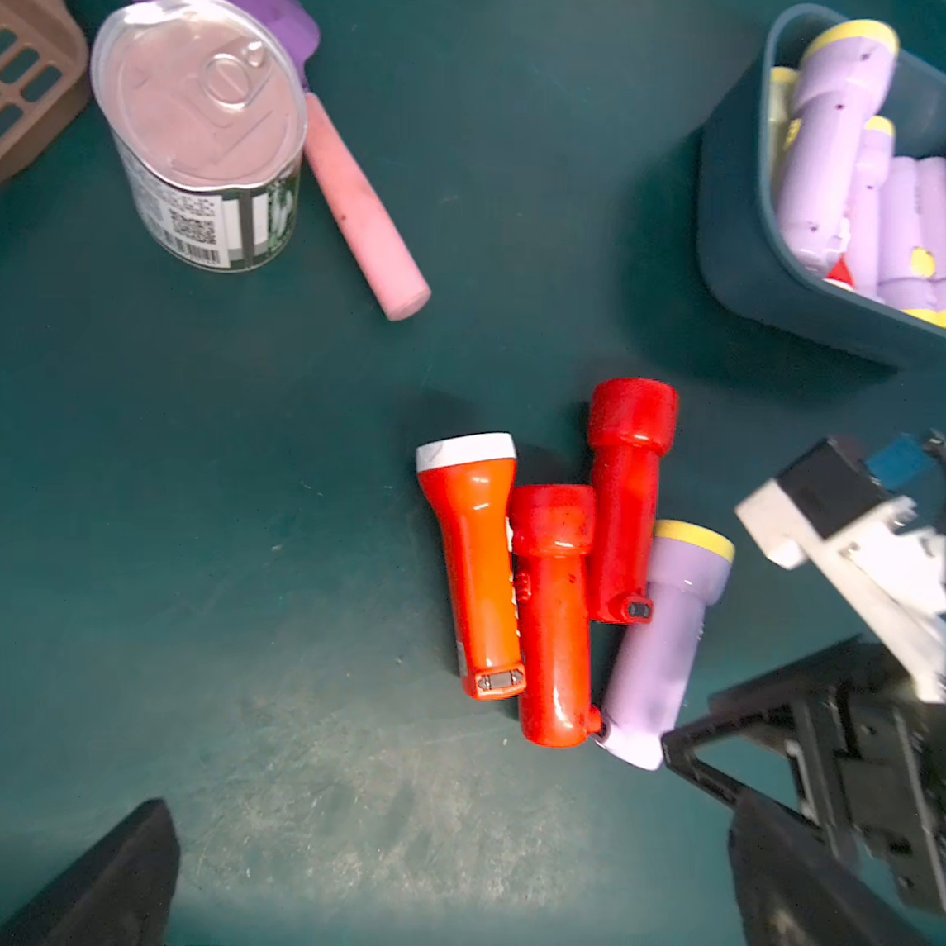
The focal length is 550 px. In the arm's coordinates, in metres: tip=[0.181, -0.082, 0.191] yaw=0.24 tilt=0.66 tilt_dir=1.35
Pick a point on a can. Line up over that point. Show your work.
Can: at (208, 126)
Going straight down, the gripper lands at: (328, 636)
Gap right in the image: about -0.057 m
Gap up in the image: about 0.192 m
Image right, in the arm's axes = (cos(yaw), sin(yaw)) = (cos(0.24), sin(0.24)) = (0.971, 0.238)
Image up, in the arm's axes = (-sin(yaw), cos(yaw)) = (-0.238, 0.971)
Move = gap right * image right + gap up * image up = -0.057 * (0.971, 0.238) + 0.192 * (-0.238, 0.971) = (-0.101, 0.173) m
Target = tip + move = (0.181, -0.082) + (-0.101, 0.173) = (0.080, 0.091) m
Length of the move = sqrt((-0.101)^2 + 0.173^2) = 0.200 m
Lined up before moving (within 0.02 m)? 0.200 >= 0.02, so no
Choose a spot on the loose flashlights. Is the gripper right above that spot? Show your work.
Loose flashlights: at (557, 615)
Going straight down, the gripper lands at: (328, 636)
Gap right in the image: about 0.104 m
Gap up in the image: about 0.009 m
Image right, in the arm's axes = (cos(yaw), sin(yaw)) = (cos(0.24), sin(0.24)) = (0.971, 0.238)
Image up, in the arm's axes = (-sin(yaw), cos(yaw)) = (-0.238, 0.971)
Move = gap right * image right + gap up * image up = 0.104 * (0.971, 0.238) + 0.009 * (-0.238, 0.971) = (0.099, 0.033) m
Target = tip + move = (0.181, -0.082) + (0.099, 0.033) = (0.280, -0.049) m
Length of the move = sqrt(0.099^2 + 0.033^2) = 0.104 m
Lined up (within 0.02 m)? 0.104 >= 0.02, so no
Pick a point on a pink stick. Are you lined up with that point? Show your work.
Pink stick: at (364, 211)
Going straight down, the gripper lands at: (328, 636)
Gap right in the image: about 0.009 m
Gap up in the image: about 0.190 m
Image right, in the arm's axes = (cos(yaw), sin(yaw)) = (cos(0.24), sin(0.24)) = (0.971, 0.238)
Image up, in the arm's axes = (-sin(yaw), cos(yaw)) = (-0.238, 0.971)
Move = gap right * image right + gap up * image up = 0.009 * (0.971, 0.238) + 0.190 * (-0.238, 0.971) = (-0.036, 0.187) m
Target = tip + move = (0.181, -0.082) + (-0.036, 0.187) = (0.145, 0.105) m
Length of the move = sqrt((-0.036)^2 + 0.187^2) = 0.190 m
Lined up (within 0.02 m)? 0.190 >= 0.02, so no
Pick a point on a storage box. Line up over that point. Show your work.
Storage box: at (741, 238)
Going straight down, the gripper lands at: (328, 636)
Gap right in the image: about 0.221 m
Gap up in the image: about 0.202 m
Image right, in the arm's axes = (cos(yaw), sin(yaw)) = (cos(0.24), sin(0.24)) = (0.971, 0.238)
Image up, in the arm's axes = (-sin(yaw), cos(yaw)) = (-0.238, 0.971)
Move = gap right * image right + gap up * image up = 0.221 * (0.971, 0.238) + 0.202 * (-0.238, 0.971) = (0.167, 0.249) m
Target = tip + move = (0.181, -0.082) + (0.167, 0.249) = (0.348, 0.167) m
Length of the move = sqrt(0.167^2 + 0.249^2) = 0.300 m
Lined up before moving (within 0.02 m)? 0.300 >= 0.02, so no
